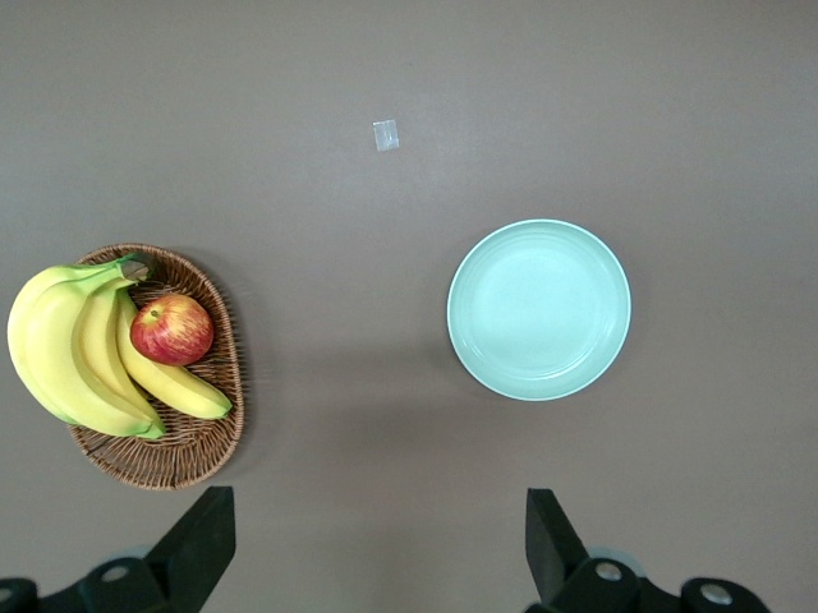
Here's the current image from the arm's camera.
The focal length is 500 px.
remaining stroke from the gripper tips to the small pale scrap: 38.6 centimeters.
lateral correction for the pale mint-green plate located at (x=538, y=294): Right.
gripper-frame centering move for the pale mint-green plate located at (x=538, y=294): 14.9 centimeters to the right / 4.8 centimeters up.
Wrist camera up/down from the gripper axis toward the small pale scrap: Up.
